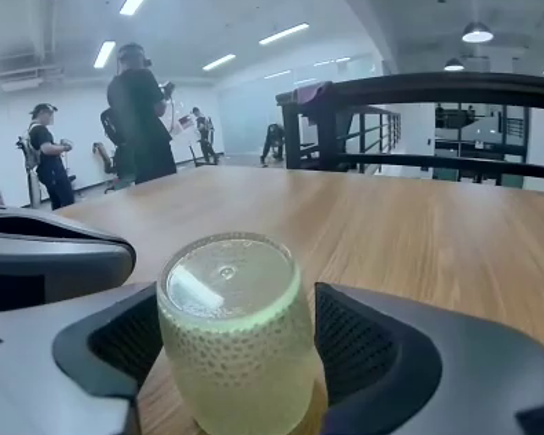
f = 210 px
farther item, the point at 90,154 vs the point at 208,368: the point at 90,154
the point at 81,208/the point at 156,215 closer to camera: the point at 156,215
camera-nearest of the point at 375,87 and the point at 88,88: the point at 375,87
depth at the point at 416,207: 0.33 m
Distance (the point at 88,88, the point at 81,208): 5.45 m
